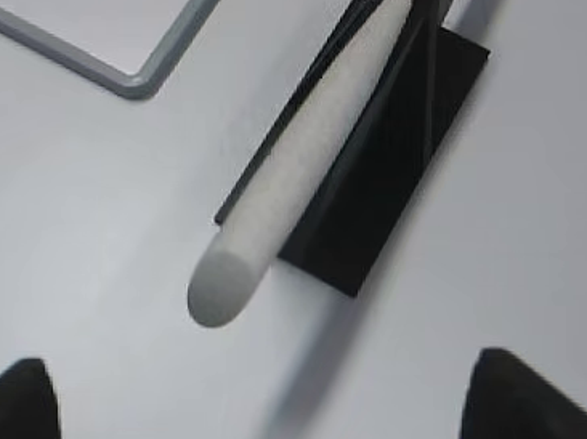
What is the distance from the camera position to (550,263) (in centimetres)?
39.0

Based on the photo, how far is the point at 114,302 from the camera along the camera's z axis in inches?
14.40

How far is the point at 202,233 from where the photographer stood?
14.99 inches

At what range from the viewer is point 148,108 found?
0.402m

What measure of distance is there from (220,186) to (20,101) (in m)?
0.110

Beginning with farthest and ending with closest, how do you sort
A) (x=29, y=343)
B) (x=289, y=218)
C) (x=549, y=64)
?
(x=549, y=64)
(x=29, y=343)
(x=289, y=218)

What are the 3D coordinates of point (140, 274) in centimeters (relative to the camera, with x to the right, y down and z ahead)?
(-7.3, 2.6, 37.1)

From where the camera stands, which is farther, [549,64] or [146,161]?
[549,64]

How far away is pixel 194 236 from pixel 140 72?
8.9 cm

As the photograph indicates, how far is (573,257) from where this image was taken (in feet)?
1.287

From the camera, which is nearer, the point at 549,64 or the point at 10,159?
the point at 10,159

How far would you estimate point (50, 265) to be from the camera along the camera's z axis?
0.370 meters

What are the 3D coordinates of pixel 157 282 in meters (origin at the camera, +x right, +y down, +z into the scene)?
(-0.064, 0.030, 0.371)

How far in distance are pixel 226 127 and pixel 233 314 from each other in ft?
0.646

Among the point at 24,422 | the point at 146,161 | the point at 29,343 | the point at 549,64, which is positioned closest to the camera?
the point at 24,422

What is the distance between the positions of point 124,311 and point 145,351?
2.2 centimetres

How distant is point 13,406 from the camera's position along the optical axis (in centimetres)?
9.8

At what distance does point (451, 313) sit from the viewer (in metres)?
0.377

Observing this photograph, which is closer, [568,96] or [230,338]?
[230,338]

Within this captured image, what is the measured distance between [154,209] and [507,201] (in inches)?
6.94

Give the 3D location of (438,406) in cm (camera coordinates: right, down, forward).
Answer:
(6.7, 8.6, 36.1)

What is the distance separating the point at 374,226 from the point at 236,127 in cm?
8.7

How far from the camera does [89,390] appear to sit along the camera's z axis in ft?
1.152
